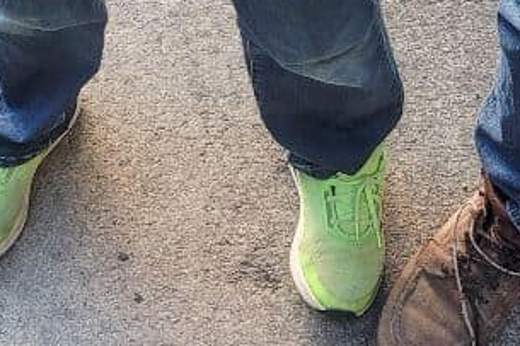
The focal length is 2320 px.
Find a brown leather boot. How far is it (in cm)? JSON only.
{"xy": [456, 294], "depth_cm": 208.2}
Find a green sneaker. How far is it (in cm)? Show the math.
Pixel: (340, 237)
Endpoints: (331, 312), (372, 152)
Size in pixels = sqrt((372 - 331)**2 + (312 - 152)**2) = 165 px
Real size ~ 15.1 cm
Distance = focal length * real size / size in pixels = 2320 * 15.1 / 165 = 212.3 cm
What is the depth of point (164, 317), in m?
2.156
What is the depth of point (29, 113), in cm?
210.5
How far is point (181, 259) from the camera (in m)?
2.187
